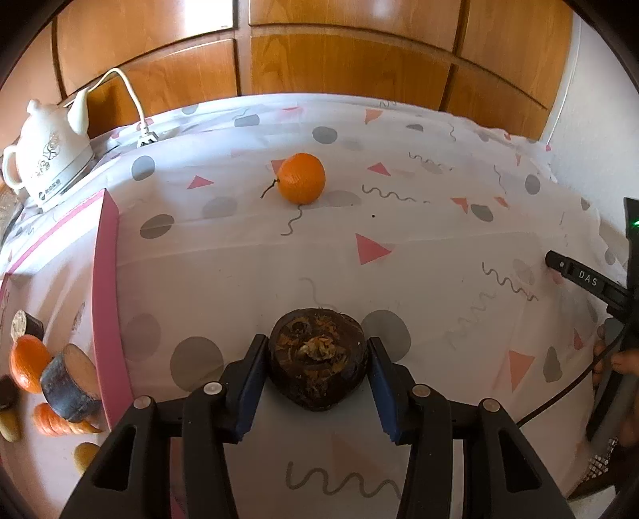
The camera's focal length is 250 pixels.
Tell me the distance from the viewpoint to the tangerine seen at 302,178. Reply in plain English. About 16.8 cm.
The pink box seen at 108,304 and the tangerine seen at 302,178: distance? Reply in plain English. 15.6 cm
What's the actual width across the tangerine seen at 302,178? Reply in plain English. Something like 3.8 cm.
